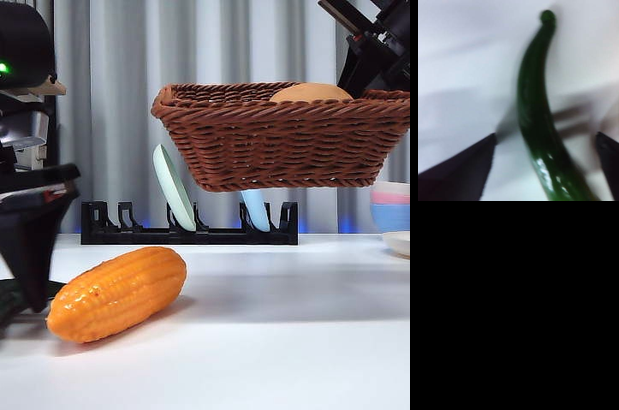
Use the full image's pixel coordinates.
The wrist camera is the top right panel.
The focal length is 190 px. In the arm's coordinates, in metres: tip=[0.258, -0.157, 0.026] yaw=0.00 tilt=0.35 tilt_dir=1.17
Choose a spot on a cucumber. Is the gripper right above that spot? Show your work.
Cucumber: pixel (536, 108)
Spot straight below the gripper: (545, 139)
Error right in the image ≈ -0.008 m
Error up in the image ≈ 0.023 m
Image right, in the arm's axes = (cos(yaw), sin(yaw)) = (cos(0.00), sin(0.00)) = (1.000, 0.000)
Image up, in the arm's axes = (-sin(yaw), cos(yaw)) = (0.000, 1.000)
Move = error right × image right + error up × image up = -0.008 × (1.000, 0.000) + 0.023 × (0.000, 1.000) = (-0.008, 0.023) m
New position = tip + move = (0.258, -0.157) + (-0.008, 0.023) = (0.250, -0.134) m
Distance to move = √((-0.008)² + 0.023²) = 0.024 m
Lined up (within 0.02 m)? 0.024 ≥ 0.02, so no
